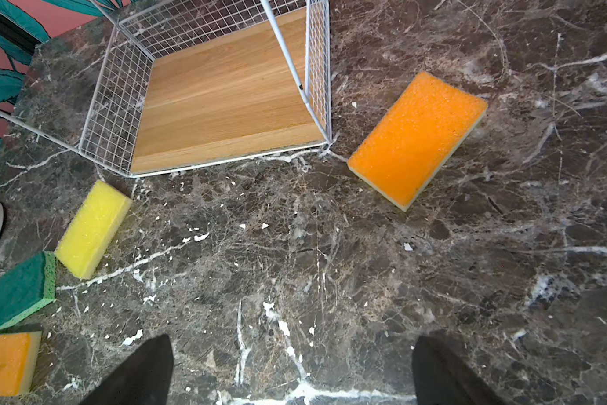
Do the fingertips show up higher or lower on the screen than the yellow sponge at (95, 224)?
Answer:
Lower
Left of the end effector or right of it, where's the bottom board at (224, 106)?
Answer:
left
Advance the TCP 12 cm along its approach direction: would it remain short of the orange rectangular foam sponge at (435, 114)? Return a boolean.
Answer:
True
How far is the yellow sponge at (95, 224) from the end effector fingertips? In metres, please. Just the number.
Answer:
0.412
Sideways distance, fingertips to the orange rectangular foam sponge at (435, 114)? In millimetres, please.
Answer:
right 141
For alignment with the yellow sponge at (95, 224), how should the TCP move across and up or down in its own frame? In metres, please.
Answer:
left 0.263, down 0.141
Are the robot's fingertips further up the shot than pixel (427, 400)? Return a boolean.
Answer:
True
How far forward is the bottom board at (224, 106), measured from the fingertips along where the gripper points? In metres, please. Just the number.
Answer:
0.336
